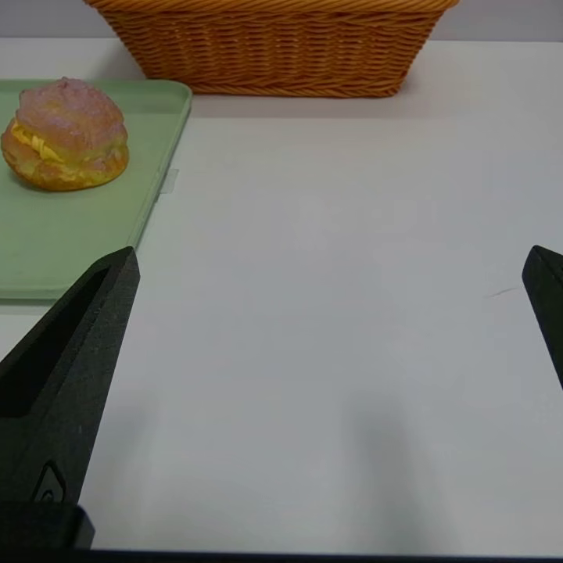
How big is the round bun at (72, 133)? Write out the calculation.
Physical size ≈ 7.9 cm
Edges: (1, 149), (122, 122)
Size in the image = √((122 - 1)² + (149 - 122)²) = 124 px
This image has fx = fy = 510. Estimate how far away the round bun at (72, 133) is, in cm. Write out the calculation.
Distance = focal length × physical size / size in the image = 510 × 7.9 / 124 = 32.5 cm
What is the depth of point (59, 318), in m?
0.09
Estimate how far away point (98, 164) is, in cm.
33.0
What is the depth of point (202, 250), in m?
0.29
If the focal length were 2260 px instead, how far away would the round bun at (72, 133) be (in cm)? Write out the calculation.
Distance = focal length × physical size / size in the image = 2260 × 7.9 / 124 = 144.0 cm
